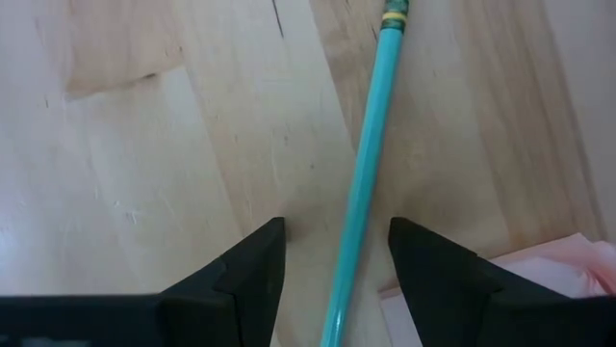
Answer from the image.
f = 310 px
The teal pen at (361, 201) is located 2 cm from the end effector's fingertips.
